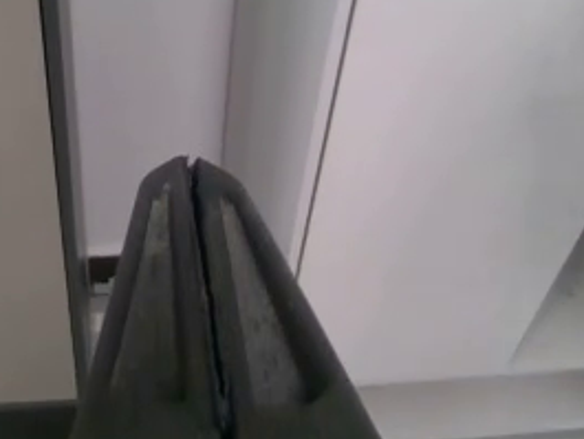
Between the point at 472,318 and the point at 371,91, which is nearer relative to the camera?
the point at 371,91

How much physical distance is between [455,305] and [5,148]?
0.399 m

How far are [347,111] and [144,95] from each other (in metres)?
0.304

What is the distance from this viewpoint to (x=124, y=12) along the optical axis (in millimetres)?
655

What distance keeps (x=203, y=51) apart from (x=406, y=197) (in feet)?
0.912

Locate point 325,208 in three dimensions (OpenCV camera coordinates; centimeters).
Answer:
(2.0, -0.8, 52.8)

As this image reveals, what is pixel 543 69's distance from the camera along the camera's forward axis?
0.495m

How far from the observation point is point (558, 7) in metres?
0.466

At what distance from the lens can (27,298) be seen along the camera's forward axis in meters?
0.514

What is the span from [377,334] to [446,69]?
0.259 metres

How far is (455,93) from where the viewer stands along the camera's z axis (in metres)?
0.489

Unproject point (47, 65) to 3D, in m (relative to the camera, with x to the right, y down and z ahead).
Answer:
(-0.141, -0.090, 0.397)

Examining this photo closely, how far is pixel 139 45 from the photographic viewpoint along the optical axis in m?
0.677

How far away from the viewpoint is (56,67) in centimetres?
39.9

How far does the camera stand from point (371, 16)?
437 mm

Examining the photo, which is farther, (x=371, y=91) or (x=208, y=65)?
(x=208, y=65)

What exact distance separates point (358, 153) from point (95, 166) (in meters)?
0.358

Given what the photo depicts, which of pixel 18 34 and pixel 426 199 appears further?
pixel 426 199

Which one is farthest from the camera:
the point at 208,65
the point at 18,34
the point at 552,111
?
the point at 208,65

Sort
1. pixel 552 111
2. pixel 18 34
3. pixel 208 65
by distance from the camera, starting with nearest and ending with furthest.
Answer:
1. pixel 18 34
2. pixel 552 111
3. pixel 208 65

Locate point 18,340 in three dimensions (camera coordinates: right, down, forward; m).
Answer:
(-0.217, 0.098, 0.544)

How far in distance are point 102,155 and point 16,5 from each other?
0.384 m

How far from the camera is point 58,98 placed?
412mm
